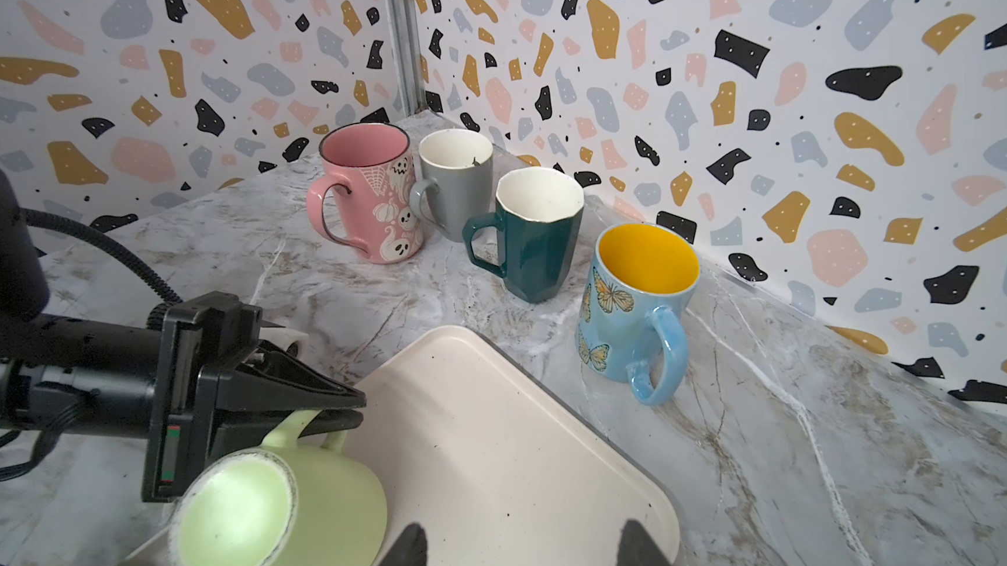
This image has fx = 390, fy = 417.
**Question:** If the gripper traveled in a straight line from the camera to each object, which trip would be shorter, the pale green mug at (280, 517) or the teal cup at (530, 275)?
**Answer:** the pale green mug

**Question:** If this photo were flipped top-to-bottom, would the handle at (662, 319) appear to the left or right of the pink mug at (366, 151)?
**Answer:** right

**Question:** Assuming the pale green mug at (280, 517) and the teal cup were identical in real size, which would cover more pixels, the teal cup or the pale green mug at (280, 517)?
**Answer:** the pale green mug

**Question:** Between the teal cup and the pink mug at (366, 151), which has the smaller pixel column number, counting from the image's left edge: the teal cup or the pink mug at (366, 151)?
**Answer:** the pink mug

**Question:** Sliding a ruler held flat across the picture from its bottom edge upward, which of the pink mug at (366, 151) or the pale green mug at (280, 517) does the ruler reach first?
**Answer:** the pale green mug

